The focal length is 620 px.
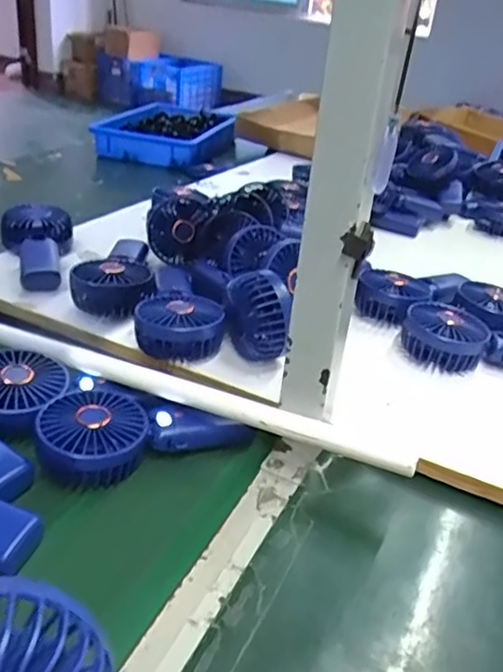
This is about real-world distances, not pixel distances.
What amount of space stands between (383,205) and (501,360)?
39.4 centimetres

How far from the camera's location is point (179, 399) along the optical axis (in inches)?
21.10

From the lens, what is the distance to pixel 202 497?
52.8cm

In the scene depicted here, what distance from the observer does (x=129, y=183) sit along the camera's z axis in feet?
4.084

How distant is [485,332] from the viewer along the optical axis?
63.8 cm

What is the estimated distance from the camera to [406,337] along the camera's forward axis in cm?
64.6

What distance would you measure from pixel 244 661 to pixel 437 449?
236 millimetres

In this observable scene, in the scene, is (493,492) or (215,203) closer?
(493,492)

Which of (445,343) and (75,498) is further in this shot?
(445,343)

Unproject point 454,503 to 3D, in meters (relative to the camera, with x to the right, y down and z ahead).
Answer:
(0.168, 0.138, 0.509)

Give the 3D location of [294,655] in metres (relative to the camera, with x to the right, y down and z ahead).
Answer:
(0.026, 0.192, 0.376)

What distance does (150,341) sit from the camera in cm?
58.7

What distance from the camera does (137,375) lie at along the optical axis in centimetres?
54.6

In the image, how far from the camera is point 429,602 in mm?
418

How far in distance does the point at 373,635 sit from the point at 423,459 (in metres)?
0.160

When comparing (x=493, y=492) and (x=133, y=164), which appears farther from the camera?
(x=133, y=164)

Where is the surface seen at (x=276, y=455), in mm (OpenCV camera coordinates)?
(21, 101, 526)

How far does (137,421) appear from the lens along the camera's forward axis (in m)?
0.518

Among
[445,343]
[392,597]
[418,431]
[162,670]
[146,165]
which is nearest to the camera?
[162,670]

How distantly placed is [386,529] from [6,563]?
274mm

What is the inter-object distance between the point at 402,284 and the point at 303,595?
0.393 metres

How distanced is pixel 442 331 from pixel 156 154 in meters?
0.806

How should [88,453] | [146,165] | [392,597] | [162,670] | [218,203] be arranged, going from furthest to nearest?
[146,165], [218,203], [88,453], [392,597], [162,670]
